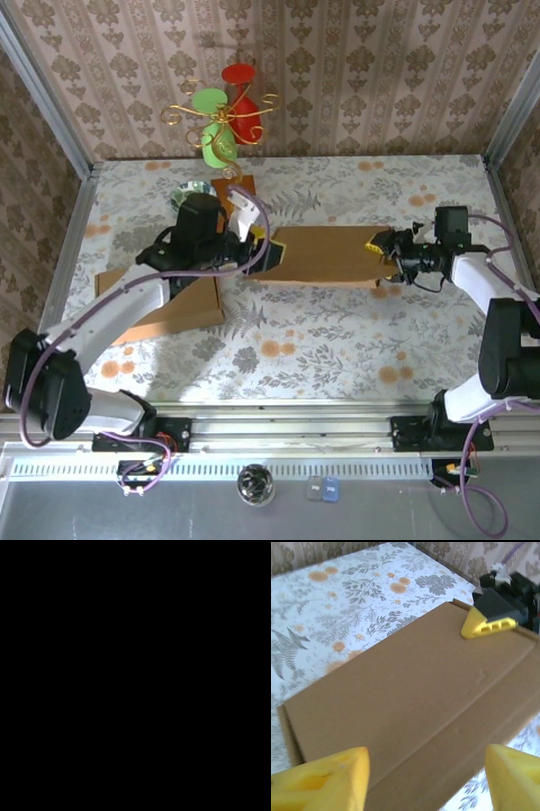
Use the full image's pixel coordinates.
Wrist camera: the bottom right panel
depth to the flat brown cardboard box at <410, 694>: 23cm
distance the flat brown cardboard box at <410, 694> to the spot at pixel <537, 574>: 56cm
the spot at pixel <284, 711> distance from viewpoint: 27cm
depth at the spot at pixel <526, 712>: 18cm
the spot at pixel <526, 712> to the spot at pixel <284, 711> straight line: 27cm
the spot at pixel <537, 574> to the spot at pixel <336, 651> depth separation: 16cm
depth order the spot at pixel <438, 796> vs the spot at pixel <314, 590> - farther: the spot at pixel <314, 590>
